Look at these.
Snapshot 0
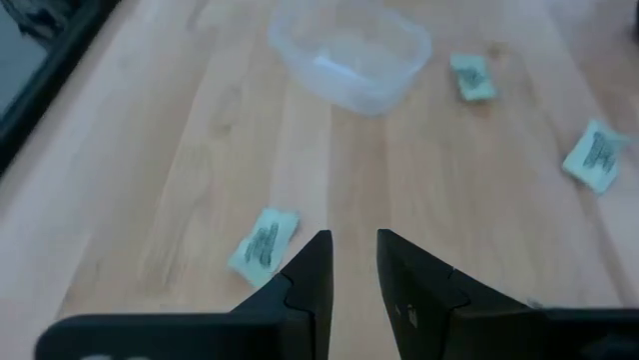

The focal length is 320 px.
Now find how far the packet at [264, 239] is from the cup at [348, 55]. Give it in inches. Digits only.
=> 8.3
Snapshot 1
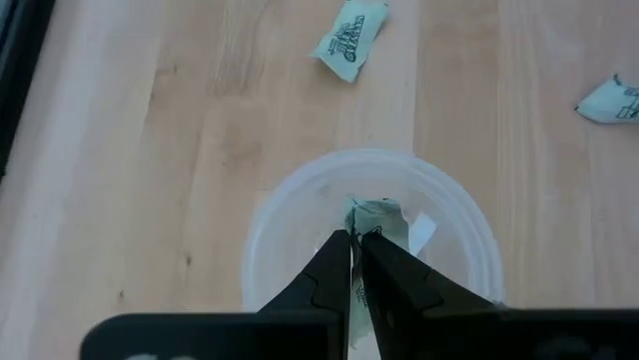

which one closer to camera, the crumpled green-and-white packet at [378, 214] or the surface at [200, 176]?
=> crumpled green-and-white packet at [378, 214]
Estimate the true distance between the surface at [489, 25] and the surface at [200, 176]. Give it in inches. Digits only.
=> 8.1
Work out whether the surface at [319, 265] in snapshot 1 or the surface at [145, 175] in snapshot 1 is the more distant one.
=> surface at [145, 175] in snapshot 1
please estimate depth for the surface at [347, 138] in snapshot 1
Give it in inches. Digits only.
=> 7.8
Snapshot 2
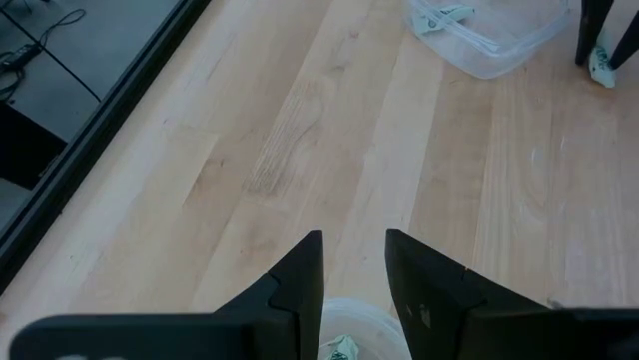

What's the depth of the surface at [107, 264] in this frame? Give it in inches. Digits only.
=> 10.2
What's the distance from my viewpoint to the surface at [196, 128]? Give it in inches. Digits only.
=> 12.4
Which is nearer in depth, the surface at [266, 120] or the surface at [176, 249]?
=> surface at [176, 249]
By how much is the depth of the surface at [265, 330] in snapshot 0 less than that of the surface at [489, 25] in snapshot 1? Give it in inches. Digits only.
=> 6.5
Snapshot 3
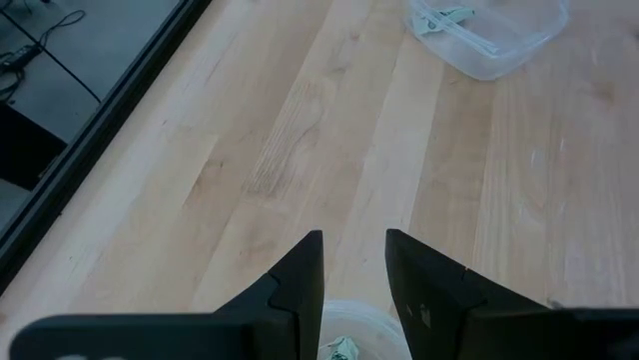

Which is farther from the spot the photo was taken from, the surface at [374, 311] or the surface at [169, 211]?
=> surface at [169, 211]
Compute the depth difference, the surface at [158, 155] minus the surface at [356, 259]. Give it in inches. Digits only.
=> 2.8
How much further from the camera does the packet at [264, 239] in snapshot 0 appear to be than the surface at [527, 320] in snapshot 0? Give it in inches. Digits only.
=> 7.8
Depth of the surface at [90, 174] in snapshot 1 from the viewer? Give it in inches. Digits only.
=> 9.0
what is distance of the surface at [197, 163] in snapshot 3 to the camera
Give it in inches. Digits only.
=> 11.7
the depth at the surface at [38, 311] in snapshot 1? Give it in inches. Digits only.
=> 8.3
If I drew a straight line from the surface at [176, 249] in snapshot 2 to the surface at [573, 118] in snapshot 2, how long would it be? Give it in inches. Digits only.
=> 13.5
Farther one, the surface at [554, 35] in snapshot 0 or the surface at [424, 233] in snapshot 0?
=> surface at [554, 35] in snapshot 0
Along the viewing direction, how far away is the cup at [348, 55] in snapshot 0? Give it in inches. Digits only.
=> 13.1
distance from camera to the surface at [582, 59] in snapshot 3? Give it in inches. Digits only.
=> 11.6
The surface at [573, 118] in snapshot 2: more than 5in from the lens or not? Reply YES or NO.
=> YES.
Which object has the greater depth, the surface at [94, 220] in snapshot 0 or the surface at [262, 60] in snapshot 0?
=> surface at [262, 60] in snapshot 0
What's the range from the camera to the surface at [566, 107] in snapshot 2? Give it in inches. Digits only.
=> 10.7
